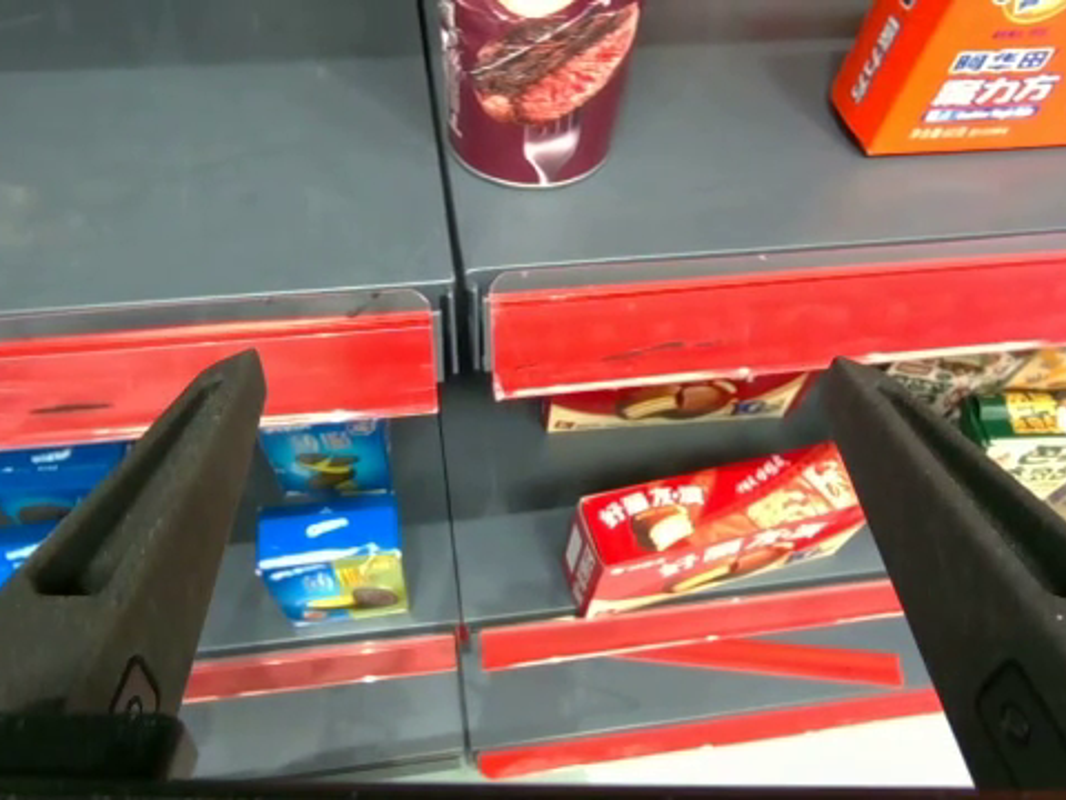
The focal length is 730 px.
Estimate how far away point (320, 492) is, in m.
0.567
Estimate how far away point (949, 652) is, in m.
0.089
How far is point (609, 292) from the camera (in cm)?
24.7
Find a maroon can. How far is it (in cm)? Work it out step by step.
Position in the image: (540, 81)
Endpoints: (447, 93), (620, 93)
Apparent size = 620 − 447 = 173 px
True size ≈ 6.0 cm
Distance = focal length × true size / apparent size = 730 × 6.0 / 173 = 25.3 cm
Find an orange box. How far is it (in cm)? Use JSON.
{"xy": [1011, 65], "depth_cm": 25.1}
